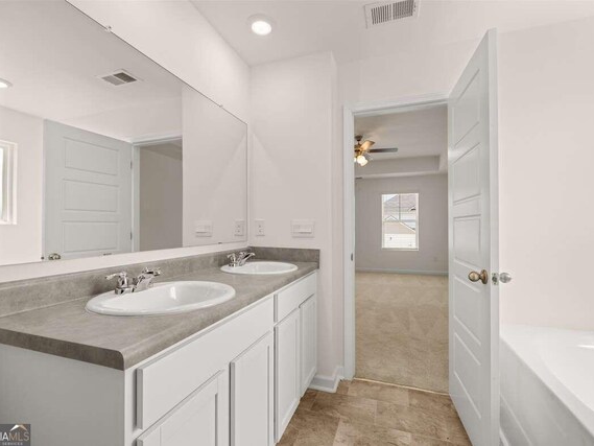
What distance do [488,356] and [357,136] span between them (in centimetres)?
365

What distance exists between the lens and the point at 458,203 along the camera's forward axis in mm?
1716

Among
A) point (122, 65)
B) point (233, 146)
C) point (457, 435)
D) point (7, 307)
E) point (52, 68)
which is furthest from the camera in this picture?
point (233, 146)

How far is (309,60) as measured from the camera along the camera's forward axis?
2141mm

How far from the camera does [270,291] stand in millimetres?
1344

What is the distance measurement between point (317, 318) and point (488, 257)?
1.16 m

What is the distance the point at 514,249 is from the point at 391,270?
16.9ft

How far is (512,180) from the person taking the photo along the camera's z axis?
185 centimetres

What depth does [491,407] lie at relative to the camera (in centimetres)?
128

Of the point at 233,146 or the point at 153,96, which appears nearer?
the point at 153,96

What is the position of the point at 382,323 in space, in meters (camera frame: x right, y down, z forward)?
(0.99, 1.15, 3.34)

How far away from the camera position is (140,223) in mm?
1398

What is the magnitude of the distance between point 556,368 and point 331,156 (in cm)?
176

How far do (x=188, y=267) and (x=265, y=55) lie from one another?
5.36 feet

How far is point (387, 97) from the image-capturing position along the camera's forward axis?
7.02 ft

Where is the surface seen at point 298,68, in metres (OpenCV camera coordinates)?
(0.01, -1.15, 2.17)

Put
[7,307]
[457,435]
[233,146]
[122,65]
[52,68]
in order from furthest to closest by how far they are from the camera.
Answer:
[233,146] → [457,435] → [122,65] → [52,68] → [7,307]

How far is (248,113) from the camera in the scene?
90.7 inches

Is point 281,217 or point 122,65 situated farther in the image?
point 281,217

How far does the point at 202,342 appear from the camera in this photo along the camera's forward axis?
2.95 feet

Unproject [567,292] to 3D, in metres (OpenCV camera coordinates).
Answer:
(1.65, 0.43, 1.77)

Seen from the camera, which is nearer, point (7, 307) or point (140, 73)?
point (7, 307)

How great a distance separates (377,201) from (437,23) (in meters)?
5.28
